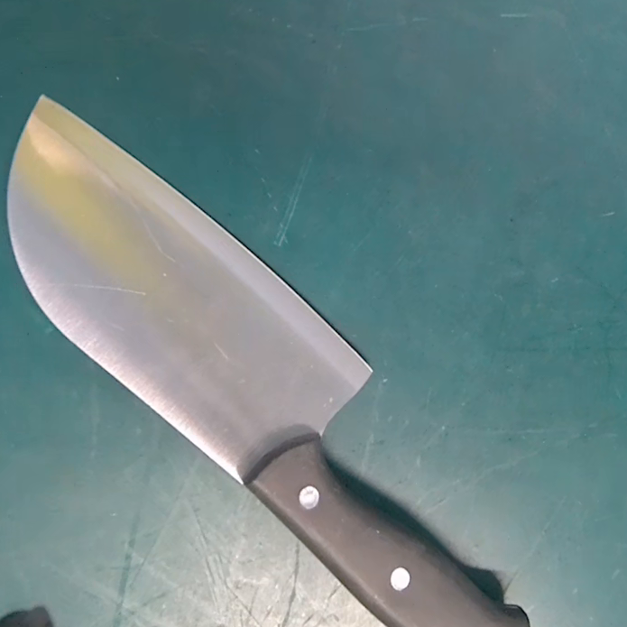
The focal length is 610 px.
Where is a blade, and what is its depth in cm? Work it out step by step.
Pixel: (142, 280)
Edge pixels: (11, 169), (321, 432)
Size in pixels = sqrt((321 - 11)^2 + (432 - 169)^2) = 407 px
Real size ≈ 14.4 cm
Distance from the camera = focal length * real size / size in pixels = 610 * 14.4 / 407 = 21.6 cm
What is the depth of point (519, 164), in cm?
25.6
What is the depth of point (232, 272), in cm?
22.9
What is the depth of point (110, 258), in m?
0.22
